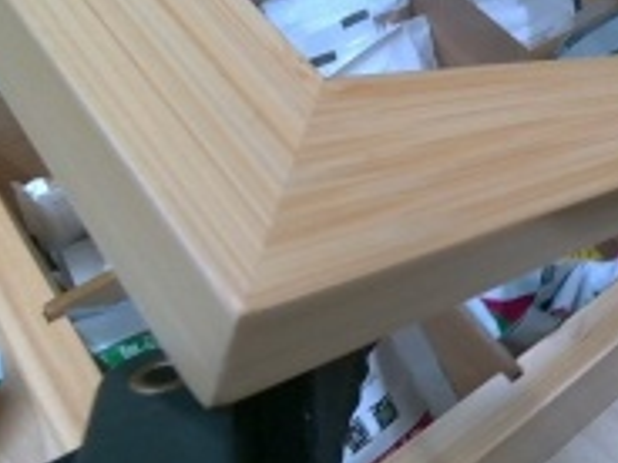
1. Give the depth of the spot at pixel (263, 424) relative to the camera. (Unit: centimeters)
~7.5 cm
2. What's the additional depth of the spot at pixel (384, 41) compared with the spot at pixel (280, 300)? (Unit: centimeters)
~16.9 cm
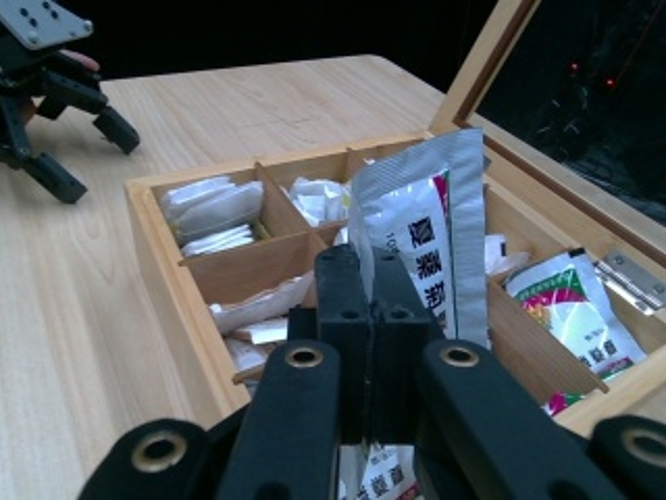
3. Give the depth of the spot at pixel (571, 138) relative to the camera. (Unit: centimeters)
~29.2 cm
